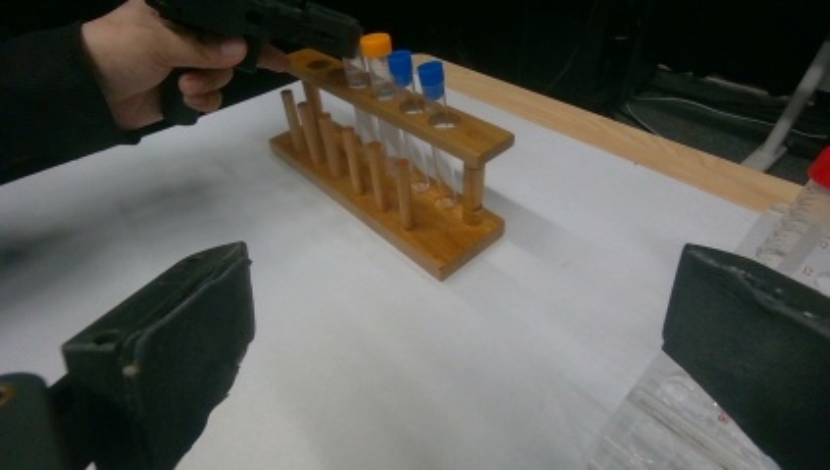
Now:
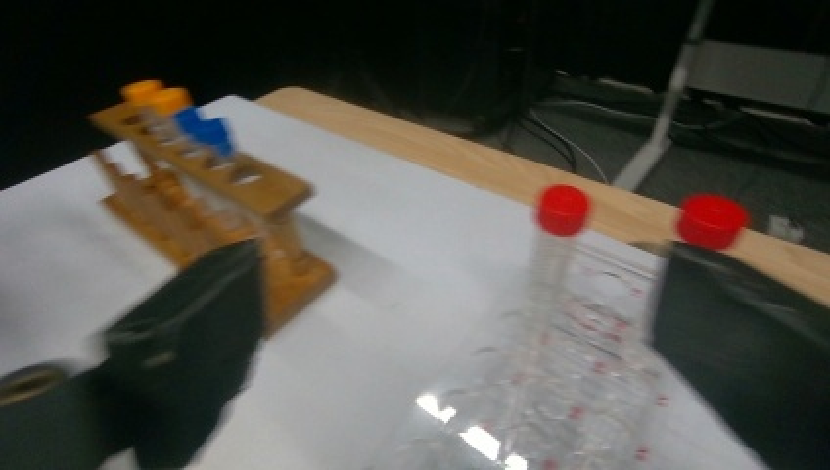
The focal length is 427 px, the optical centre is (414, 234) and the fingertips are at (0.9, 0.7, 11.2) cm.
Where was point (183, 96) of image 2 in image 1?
[389, 42]
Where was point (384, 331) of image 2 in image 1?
[558, 287]
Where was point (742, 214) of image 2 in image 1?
out of view
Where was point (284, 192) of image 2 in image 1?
[490, 139]
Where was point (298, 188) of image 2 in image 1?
[502, 137]
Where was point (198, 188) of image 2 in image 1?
[375, 133]
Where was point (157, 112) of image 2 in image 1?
[365, 54]
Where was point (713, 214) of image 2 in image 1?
out of view
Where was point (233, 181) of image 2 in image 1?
[431, 125]
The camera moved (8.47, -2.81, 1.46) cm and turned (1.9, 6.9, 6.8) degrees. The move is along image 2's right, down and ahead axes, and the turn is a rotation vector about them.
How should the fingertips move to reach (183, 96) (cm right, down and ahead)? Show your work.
Match in image 1: (389, 42)
Lens distortion: small
Corrected for the turn = (389, 42) rotated by (-1.9, -6.9, -6.8) degrees = (316, 63)
Disparity in x = 316 - 183 = 133 px
Pixels from centre = 316 - 414 = -98 px
Depth = (focal length * move right - pixels from centre * move ahead) / disparity = (427 * 8.47 - (-98) * 1.46) / 133 = (3616.69 - (-143.08)) / 133 = 3759.77 / 133 = 28.3 cm
Right of the camera ~ -15.5 cm
Down from the camera ~ -9.2 cm
From the fingertips = (right, down, depth) - fingertips = (-15.5, -9.2, 28.3) - (0.9, 0.7, 11.2) = (-16.4, -9.9, 17.1) cm
If I closed now, would that point be between the fingertips? no
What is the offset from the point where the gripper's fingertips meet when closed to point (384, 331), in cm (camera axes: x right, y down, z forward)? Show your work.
Match in image 1: (558, 287)
Lens distortion: small
Corrected for the turn = (558, 287) rotated by (-1.9, -6.9, -6.8) degrees = (509, 285)
Disparity in x = 509 - 384 = 125 px
Pixels from centre = 509 - 414 = 95 px
Depth = (focal length * move right - pixels from centre * move ahead) / disparity = (427 * 8.47 - 95 * 1.46) / 125 = (3616.69 - 138.7) / 125 = 3477.99 / 125 = 27.8 cm
Right of the camera = (x - centre x) * depth / focal length = (384 - 414) * 27.8 / 427 = -2.0 cm
Down from the camera = (y - centre y) * depth / focal length = (331 - 234) * 27.8 / 427 = 6.3 cm
From the fingertips = (right, down, depth) - fingertips = (-2.0, 6.3, 27.8) - (0.9, 0.7, 11.2) = (-2.9, 5.6, 16.6) cm
If I closed now, would that point be between the fingertips? no
